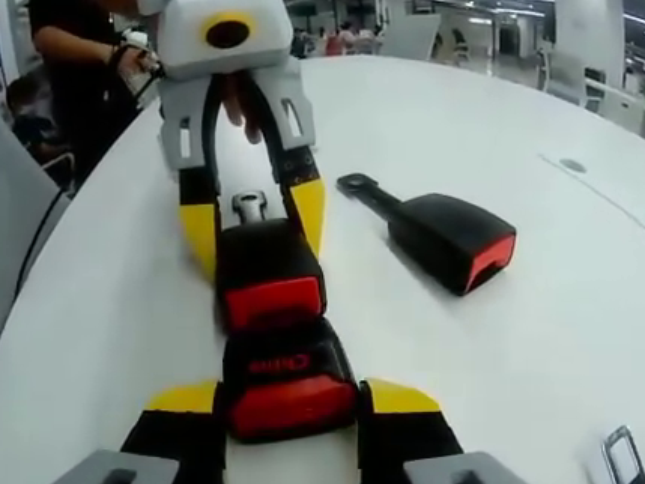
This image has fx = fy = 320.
### How much distance lies between the spot at pixel (330, 182) and the spot at pixel (453, 21), point to point (m)? A rough figure will do. Format: JSON
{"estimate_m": 6.19}

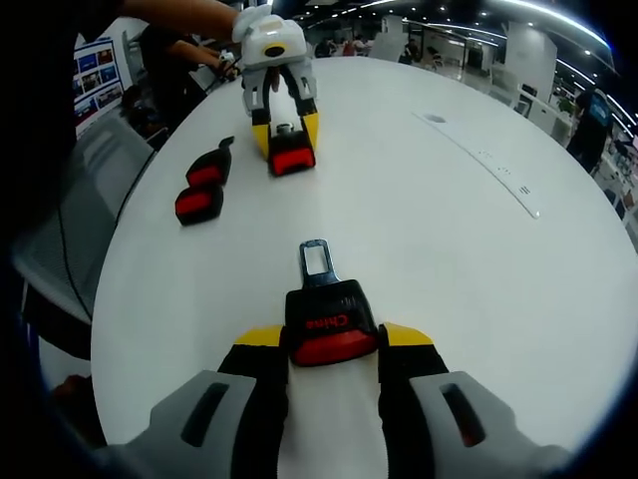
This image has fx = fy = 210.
### How much distance lies between the spot at pixel (460, 352) and the spot at pixel (273, 139), point to point (m)? A rough figure will do. Format: JSON
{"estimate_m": 0.29}

